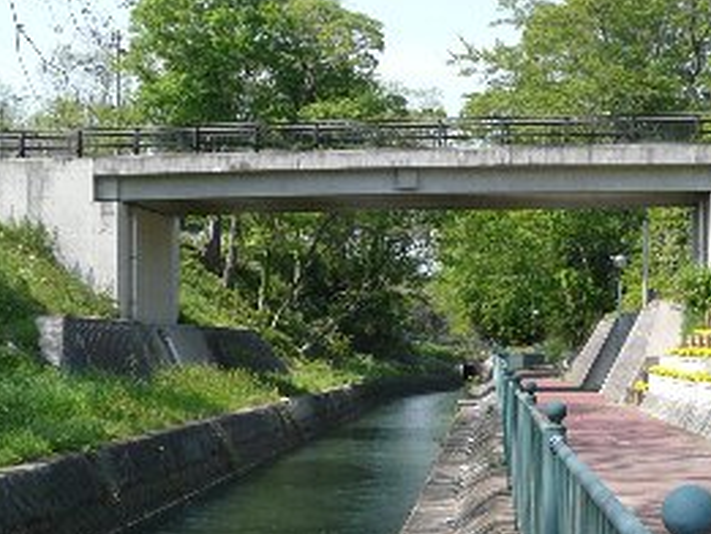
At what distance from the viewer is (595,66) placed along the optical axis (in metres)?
62.6

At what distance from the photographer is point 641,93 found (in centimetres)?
5863

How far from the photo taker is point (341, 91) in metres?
65.8

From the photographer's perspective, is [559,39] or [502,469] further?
[559,39]

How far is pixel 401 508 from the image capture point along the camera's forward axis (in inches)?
835

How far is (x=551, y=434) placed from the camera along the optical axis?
6.10 m

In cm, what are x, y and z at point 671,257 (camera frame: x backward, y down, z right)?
(-5163, -34, 1157)

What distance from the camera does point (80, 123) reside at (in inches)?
2810

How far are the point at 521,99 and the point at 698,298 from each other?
96.2 ft

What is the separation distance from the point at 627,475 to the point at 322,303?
49415 mm

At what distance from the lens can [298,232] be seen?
5953cm

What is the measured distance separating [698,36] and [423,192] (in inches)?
1270

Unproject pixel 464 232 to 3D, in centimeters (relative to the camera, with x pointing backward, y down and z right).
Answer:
(-6104, -146, 472)

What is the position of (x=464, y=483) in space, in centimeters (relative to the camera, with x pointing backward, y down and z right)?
(-1909, 296, 149)

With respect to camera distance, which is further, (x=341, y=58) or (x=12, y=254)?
(x=341, y=58)

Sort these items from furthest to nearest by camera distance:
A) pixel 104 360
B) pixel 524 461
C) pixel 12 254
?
pixel 12 254 > pixel 104 360 > pixel 524 461

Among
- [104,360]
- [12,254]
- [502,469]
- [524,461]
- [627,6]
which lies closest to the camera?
[524,461]

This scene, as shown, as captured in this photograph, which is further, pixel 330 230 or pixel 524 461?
pixel 330 230

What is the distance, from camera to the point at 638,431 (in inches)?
935

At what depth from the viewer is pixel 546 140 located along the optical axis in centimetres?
4169

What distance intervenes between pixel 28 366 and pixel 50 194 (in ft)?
46.6

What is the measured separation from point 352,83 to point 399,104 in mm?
2429

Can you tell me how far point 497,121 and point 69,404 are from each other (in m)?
18.1
